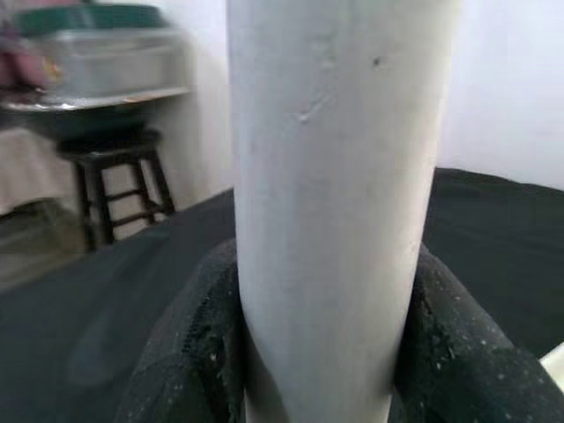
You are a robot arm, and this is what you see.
<question>what depth is the surface at 56,99 at</question>
<answer>88.8 cm from the camera.</answer>
<question>Estimate the real-world distance between the surface at 276,305 and the surface at 99,167.</question>
<answer>~107.6 cm</answer>
<question>Which is nearest the camera out of the surface at 99,167 and the surface at 323,203?</question>
<answer>Looks like the surface at 323,203.</answer>
<question>For this image, determine the depth of the surface at 414,325.</question>
<answer>It's roughly 6.7 cm from the lens.</answer>
